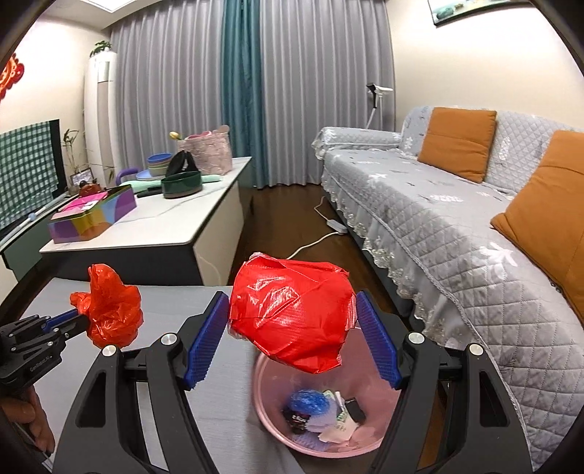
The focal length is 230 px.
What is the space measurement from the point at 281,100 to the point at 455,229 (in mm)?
1987

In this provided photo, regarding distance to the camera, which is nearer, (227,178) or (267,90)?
(227,178)

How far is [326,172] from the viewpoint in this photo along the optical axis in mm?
1513

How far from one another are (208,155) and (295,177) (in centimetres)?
145.7

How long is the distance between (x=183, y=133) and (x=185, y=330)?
7.641ft

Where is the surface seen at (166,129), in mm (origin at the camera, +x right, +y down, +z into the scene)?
(-1267, -1108, 1813)

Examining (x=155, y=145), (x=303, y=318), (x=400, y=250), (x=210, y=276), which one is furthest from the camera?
(x=155, y=145)

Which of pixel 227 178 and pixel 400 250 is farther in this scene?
pixel 227 178

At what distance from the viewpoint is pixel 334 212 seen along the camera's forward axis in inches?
61.64

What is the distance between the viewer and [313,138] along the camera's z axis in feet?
6.640

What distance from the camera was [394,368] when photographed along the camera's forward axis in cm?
6.3

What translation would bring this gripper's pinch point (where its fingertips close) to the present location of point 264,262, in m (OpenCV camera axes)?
(-0.019, -0.022, 0.011)

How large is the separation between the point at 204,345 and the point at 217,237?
515 mm

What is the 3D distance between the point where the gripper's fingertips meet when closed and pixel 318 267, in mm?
26

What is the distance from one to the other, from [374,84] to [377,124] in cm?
40.9

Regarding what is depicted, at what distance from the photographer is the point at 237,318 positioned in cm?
11.1

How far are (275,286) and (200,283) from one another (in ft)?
1.160

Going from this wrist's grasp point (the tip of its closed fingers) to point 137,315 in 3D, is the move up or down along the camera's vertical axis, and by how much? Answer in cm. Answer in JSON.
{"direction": "down", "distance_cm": 4.6}

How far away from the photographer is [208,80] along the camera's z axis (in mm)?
1643

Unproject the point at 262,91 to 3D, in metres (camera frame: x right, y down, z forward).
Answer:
(-0.278, -1.387, 1.757)

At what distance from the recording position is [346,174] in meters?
1.084

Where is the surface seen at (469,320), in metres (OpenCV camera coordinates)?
(0.342, 0.157, 0.310)

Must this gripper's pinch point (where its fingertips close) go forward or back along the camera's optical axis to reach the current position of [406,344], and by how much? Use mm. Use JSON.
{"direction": "back", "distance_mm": 60}

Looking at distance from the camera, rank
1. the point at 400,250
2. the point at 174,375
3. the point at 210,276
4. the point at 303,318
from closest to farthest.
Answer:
1. the point at 174,375
2. the point at 303,318
3. the point at 210,276
4. the point at 400,250

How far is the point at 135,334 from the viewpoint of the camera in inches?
7.31

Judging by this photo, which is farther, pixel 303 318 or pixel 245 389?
pixel 245 389

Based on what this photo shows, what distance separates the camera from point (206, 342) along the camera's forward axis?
0.261 feet
